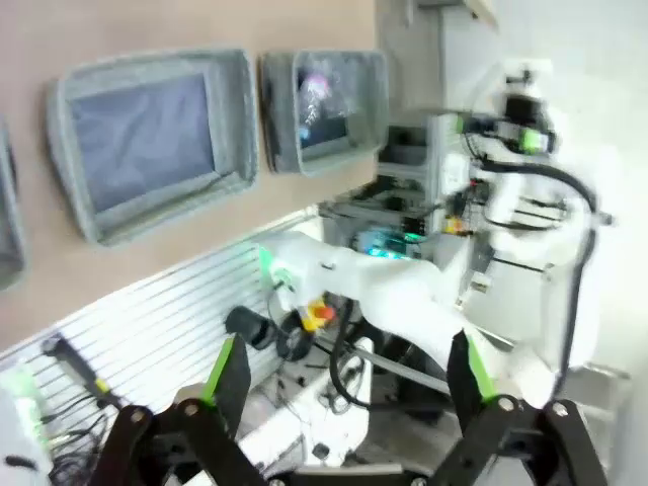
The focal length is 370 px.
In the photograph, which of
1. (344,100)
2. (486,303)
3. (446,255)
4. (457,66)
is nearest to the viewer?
(344,100)

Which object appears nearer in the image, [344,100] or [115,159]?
[115,159]

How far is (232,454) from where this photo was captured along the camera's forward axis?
0.263 feet

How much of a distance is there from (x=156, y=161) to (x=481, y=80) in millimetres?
3267

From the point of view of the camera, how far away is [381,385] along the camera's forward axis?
110.81 inches

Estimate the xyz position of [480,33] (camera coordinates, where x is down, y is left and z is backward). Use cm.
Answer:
(-195.4, -139.3, -275.0)

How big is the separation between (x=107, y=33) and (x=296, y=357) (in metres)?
0.961

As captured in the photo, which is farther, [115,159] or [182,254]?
[182,254]

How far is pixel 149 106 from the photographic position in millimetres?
447

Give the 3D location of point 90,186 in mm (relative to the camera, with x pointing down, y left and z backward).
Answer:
(-81, 309, -407)

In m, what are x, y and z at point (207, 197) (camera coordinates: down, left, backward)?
(-0.072, 0.170, -0.499)

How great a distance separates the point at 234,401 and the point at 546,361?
67.2 centimetres

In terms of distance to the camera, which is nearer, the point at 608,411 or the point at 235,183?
the point at 235,183

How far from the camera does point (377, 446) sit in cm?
282.7

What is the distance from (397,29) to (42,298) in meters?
2.846

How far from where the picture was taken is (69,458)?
534mm

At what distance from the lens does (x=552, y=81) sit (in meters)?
2.509

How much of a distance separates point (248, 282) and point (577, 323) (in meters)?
0.734

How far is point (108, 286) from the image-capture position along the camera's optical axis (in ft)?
1.539

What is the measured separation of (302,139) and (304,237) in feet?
1.014

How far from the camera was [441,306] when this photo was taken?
27.55 inches

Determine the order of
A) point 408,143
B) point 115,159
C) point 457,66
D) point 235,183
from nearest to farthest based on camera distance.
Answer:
point 115,159
point 235,183
point 408,143
point 457,66

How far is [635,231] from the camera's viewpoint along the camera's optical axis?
239.1 cm
